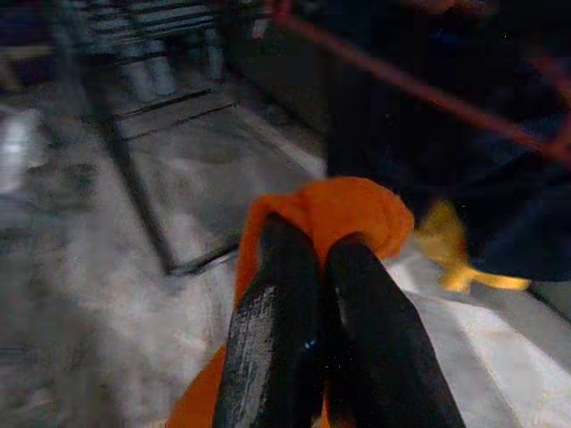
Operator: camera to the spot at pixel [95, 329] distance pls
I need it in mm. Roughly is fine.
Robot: 803 millimeters
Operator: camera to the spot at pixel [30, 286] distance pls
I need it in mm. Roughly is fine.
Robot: 857 millimeters
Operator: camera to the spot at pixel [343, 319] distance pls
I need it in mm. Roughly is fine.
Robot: 63 millimeters
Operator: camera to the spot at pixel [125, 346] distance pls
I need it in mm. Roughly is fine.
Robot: 782 millimeters
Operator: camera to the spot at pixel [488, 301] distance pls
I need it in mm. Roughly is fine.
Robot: 926 millimeters
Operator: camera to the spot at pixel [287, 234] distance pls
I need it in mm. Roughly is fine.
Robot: 80 millimeters
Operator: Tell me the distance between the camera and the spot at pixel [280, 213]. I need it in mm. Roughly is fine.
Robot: 90 millimeters
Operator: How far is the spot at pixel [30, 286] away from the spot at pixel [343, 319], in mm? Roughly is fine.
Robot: 1026 millimeters
